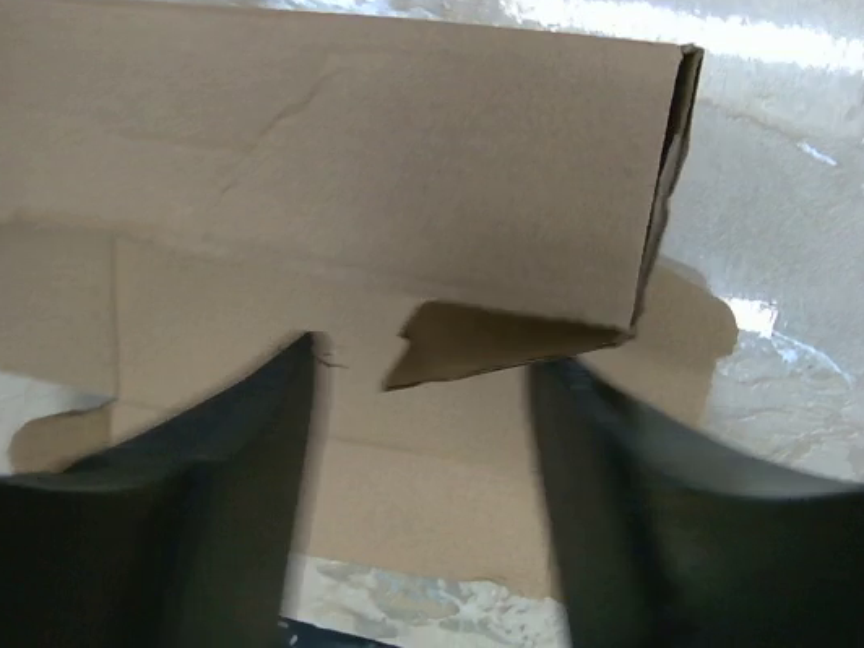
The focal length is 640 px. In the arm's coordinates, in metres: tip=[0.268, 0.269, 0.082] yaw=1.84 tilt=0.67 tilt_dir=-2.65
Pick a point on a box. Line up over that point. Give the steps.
Box: pixel (192, 185)
Going straight down, the gripper lands at: (459, 274)
Error right in the picture ≈ -0.039 m
Error up in the picture ≈ 0.039 m
Picture right, in the arm's axes = (cos(yaw), sin(yaw)) = (cos(1.84), sin(1.84)) = (-0.266, 0.964)
Picture up, in the arm's axes = (-sin(yaw), cos(yaw)) = (-0.964, -0.266)
Move = error right × picture right + error up × picture up = -0.039 × (-0.266, 0.964) + 0.039 × (-0.964, -0.266) = (-0.027, -0.048) m
New position = tip + move = (0.268, 0.269) + (-0.027, -0.048) = (0.241, 0.221) m
Length of the move = √((-0.027)² + (-0.048)²) = 0.055 m
Lined up already (within 0.02 m)? 0.055 ≥ 0.02, so no
